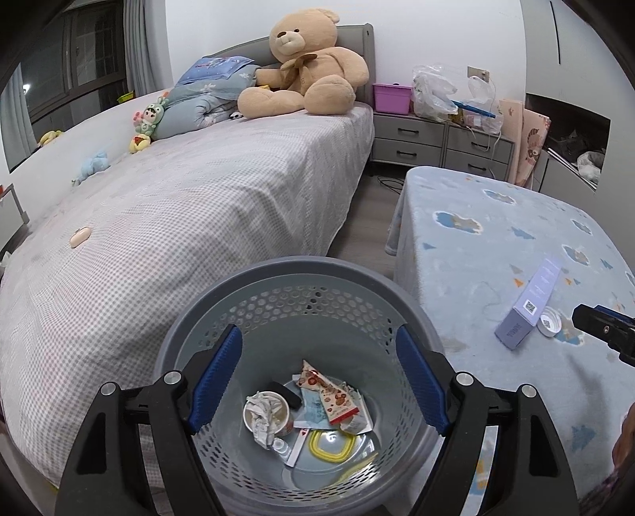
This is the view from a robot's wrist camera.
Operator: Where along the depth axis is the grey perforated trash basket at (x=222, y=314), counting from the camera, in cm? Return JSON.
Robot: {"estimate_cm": 26.8}
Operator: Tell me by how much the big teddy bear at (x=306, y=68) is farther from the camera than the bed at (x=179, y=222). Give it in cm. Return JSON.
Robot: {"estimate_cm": 74.6}
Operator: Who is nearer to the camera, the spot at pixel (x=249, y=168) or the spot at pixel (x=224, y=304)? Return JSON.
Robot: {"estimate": "spot at pixel (x=224, y=304)"}
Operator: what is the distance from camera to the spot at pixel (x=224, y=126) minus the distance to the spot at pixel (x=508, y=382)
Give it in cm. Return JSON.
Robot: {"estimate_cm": 78.3}
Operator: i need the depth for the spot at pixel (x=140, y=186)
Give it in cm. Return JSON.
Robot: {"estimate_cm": 42.1}
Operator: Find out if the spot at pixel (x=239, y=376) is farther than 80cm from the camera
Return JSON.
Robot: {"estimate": false}
